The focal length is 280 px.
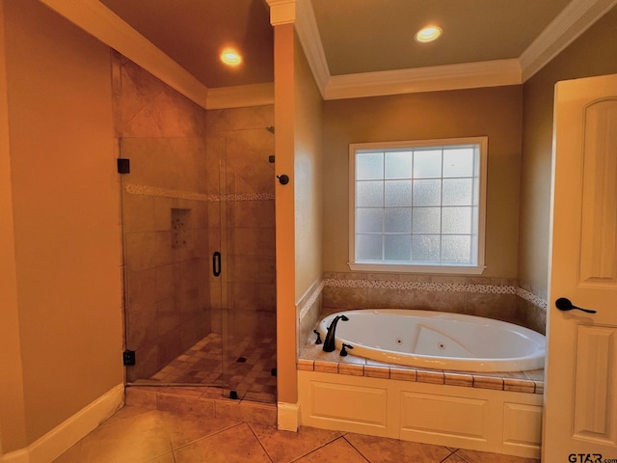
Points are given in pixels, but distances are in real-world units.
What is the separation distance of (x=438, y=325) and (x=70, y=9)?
130 inches

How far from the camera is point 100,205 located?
1830mm

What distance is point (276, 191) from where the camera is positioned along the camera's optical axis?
1712mm

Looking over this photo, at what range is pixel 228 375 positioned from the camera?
2.16 metres

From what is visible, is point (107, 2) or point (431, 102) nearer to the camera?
point (107, 2)

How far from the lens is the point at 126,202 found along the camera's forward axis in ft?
6.72

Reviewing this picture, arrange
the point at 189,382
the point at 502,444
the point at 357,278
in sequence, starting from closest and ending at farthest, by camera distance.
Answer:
the point at 502,444 < the point at 189,382 < the point at 357,278

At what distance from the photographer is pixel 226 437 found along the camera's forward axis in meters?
1.71

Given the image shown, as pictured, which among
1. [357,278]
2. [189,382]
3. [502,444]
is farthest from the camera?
[357,278]

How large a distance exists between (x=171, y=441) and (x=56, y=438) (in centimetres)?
60

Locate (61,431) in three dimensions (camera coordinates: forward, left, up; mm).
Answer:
(1580, 1396, -1129)

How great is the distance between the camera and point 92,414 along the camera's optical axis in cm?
176

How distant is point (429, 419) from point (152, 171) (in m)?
2.66

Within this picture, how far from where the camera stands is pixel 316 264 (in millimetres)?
2486

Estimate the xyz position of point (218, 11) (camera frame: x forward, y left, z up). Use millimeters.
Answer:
(1730, 557, 1362)

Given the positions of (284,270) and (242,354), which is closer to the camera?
(284,270)

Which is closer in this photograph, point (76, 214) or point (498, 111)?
point (76, 214)

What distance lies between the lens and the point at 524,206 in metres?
2.34

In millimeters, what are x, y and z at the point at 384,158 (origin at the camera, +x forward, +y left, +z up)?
(2717, -735, 707)

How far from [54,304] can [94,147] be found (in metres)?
0.97

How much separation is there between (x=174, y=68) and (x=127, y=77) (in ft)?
1.58

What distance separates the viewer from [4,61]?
1315 mm

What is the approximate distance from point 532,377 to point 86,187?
9.42 feet
